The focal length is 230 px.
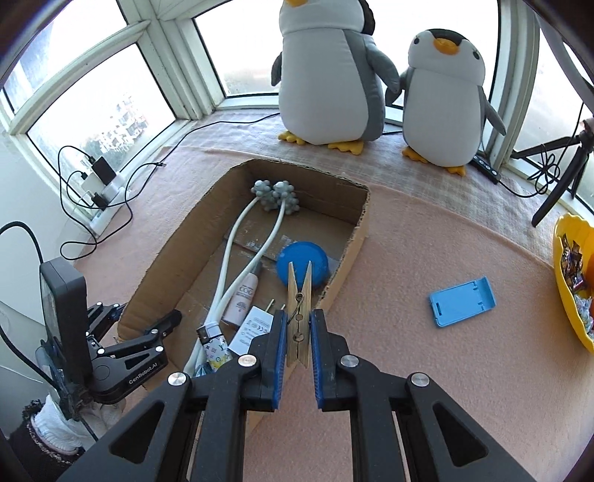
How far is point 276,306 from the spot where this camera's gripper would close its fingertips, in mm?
96

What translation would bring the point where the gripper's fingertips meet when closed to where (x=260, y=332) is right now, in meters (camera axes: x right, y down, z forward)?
(-0.033, 0.027, 0.058)

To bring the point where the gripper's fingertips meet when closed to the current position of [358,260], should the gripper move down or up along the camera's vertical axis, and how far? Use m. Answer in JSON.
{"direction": "up", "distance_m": 0.034}

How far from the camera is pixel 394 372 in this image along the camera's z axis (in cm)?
17.5

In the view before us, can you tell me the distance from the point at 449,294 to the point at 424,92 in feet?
0.816

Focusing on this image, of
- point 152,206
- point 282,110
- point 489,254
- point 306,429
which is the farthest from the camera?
point 152,206

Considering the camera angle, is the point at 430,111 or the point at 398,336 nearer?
the point at 398,336

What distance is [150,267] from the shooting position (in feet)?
0.675

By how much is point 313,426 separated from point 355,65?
0.414m

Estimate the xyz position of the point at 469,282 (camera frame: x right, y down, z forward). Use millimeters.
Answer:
(181, 26, 192)

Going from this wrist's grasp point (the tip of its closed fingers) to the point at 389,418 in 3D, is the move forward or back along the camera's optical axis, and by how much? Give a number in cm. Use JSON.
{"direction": "back", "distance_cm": 8.2}

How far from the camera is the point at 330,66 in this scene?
223mm

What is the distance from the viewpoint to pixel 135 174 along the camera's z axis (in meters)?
0.442

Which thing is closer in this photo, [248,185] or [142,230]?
[248,185]

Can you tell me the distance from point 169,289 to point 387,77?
0.387 m

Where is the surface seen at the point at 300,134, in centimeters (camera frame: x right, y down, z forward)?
(0.4, -20.2, 33.8)

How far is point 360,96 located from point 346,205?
0.571ft

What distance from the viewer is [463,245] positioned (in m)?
0.216

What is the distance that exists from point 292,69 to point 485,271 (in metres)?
0.368

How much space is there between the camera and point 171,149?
1.522 ft

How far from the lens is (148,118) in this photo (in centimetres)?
44.1

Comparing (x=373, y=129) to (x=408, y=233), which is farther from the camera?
(x=373, y=129)

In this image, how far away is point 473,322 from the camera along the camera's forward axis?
6.92 inches

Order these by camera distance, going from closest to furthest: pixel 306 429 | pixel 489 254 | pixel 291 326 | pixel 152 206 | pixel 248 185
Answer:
pixel 291 326 → pixel 306 429 → pixel 489 254 → pixel 248 185 → pixel 152 206

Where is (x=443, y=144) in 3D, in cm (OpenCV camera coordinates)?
(20.0, -15.6, 23.9)

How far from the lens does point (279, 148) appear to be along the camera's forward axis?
362 mm

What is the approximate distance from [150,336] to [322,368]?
7.24 inches
